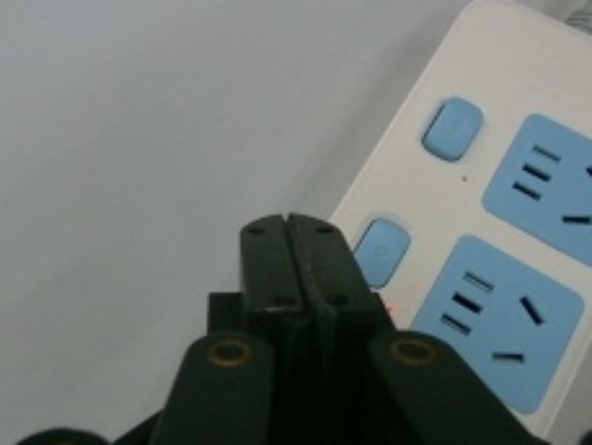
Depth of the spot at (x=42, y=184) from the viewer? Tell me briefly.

Somewhere near 7.3 inches.

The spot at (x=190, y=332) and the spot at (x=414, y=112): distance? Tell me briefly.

3.7 inches or so.

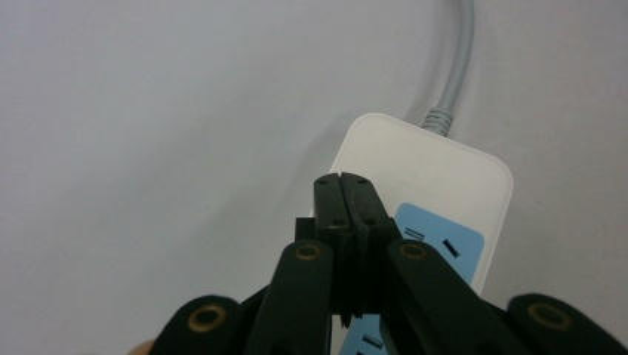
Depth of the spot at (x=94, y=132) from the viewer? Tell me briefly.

Somewhere near 7.1 inches.

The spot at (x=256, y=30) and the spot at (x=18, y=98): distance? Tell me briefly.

5.8 inches or so.

